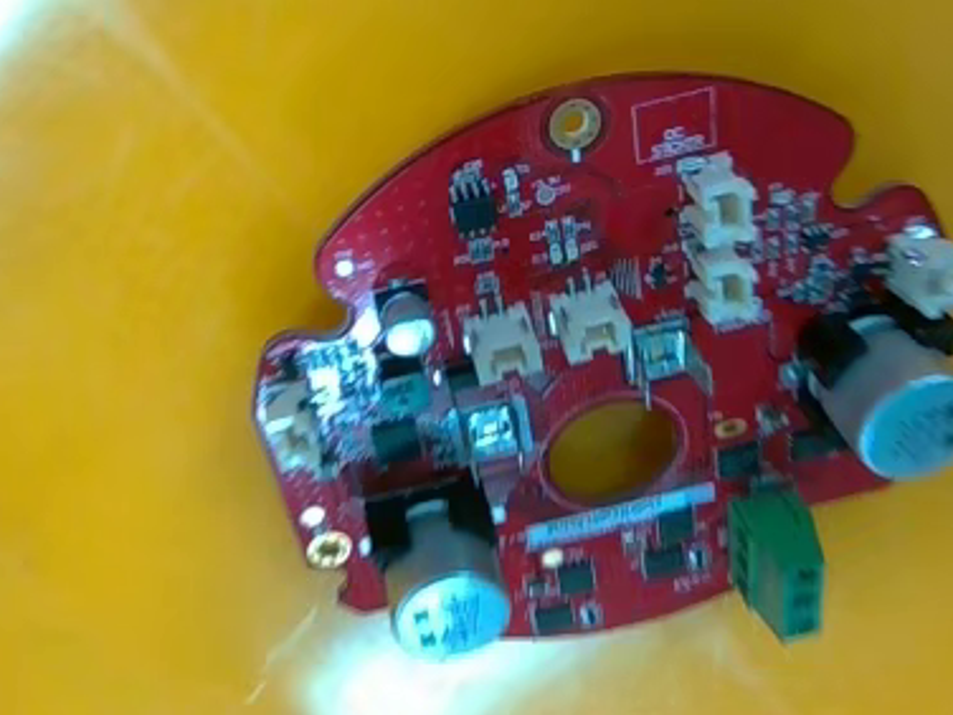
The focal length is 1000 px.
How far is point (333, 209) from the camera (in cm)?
13.1
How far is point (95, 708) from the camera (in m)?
0.162
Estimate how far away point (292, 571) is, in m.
0.153
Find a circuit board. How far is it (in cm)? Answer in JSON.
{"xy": [528, 270], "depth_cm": 12.6}
